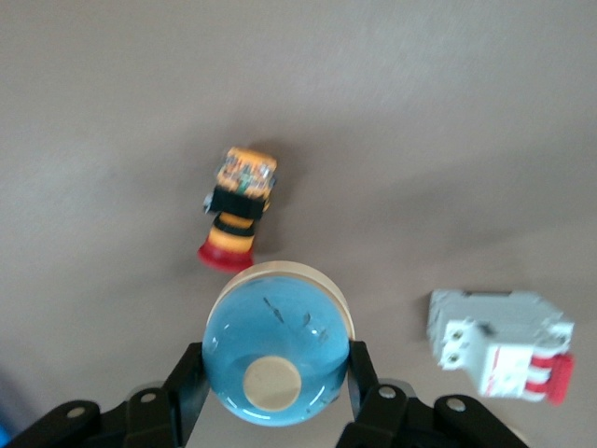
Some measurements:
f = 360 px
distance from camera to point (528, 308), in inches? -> Maybe 9.4 in.
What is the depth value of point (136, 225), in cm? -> Maybe 26.4 cm.
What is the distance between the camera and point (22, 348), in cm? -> Roughly 30.5 cm.
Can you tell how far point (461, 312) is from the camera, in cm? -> Maybe 23.6 cm.
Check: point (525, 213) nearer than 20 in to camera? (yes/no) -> Yes
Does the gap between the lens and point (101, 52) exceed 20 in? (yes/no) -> No
